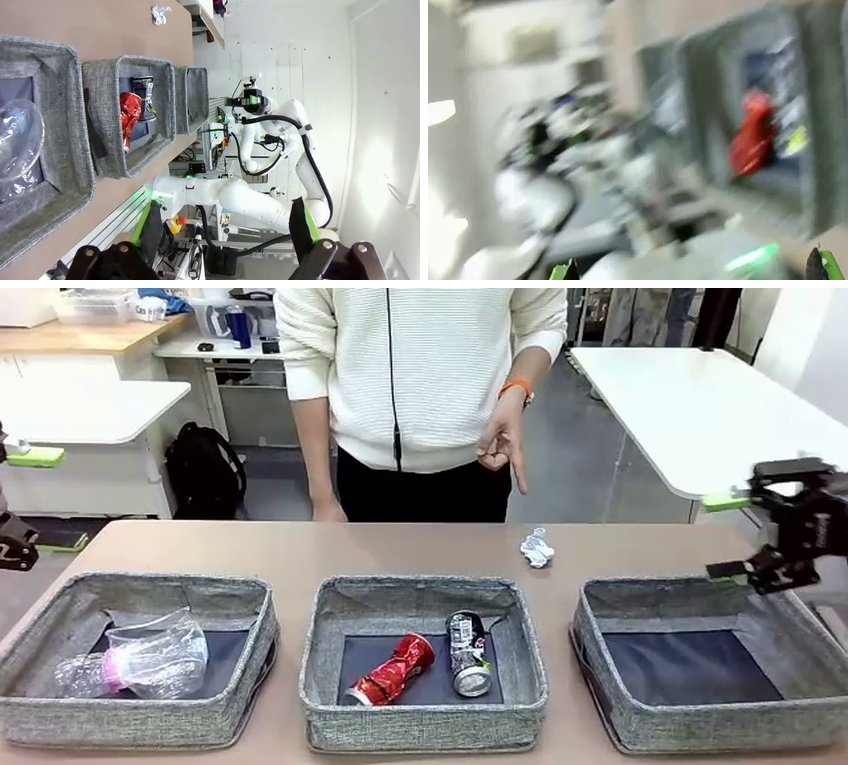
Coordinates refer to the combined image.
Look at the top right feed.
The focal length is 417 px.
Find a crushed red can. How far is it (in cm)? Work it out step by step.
Location: (753, 131)
Endpoints: (738, 132), (773, 137)
Size in the image = √((773 − 738)² + (137 − 132)²) = 35 px
Physical size ≈ 4.6 cm
Depth = focal length × physical size ÷ size in the image = 417 × 4.6 ÷ 35 = 54.8 cm
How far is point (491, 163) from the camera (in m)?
5.060
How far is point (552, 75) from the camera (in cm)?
521.1
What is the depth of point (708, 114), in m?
0.609
